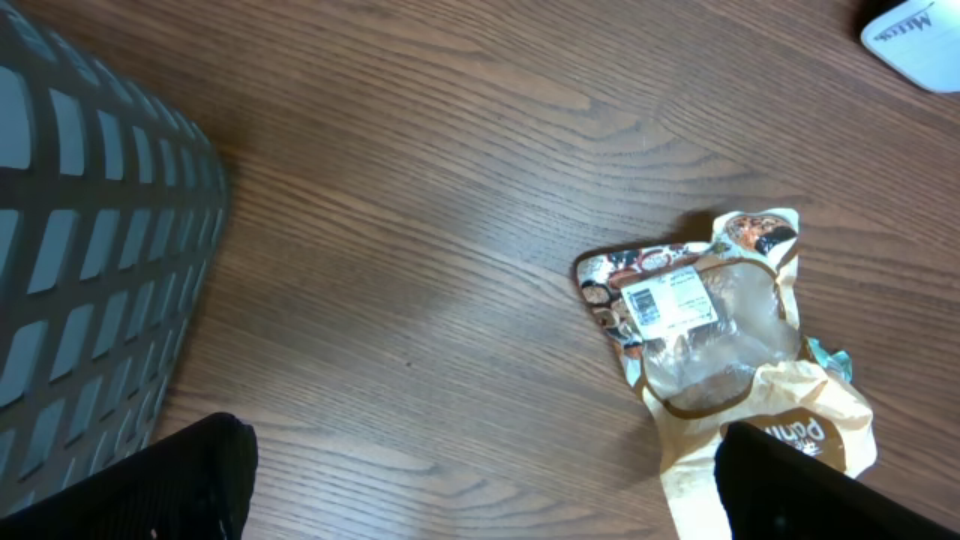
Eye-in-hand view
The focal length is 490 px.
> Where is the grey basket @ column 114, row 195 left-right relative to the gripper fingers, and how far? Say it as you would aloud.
five inches to the left
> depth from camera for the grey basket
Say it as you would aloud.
six inches
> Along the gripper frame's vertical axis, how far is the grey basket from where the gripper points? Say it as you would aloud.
one inch up
